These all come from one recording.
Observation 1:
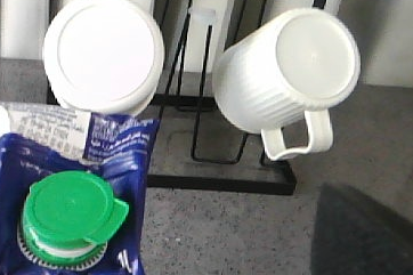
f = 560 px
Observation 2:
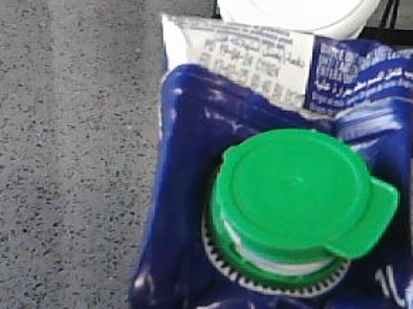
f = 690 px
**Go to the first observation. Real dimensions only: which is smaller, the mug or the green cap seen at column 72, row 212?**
The green cap

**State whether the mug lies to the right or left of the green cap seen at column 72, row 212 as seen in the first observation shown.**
Right

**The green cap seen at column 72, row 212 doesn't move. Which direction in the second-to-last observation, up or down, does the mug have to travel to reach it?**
Down

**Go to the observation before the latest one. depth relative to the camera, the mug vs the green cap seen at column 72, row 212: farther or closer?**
Farther

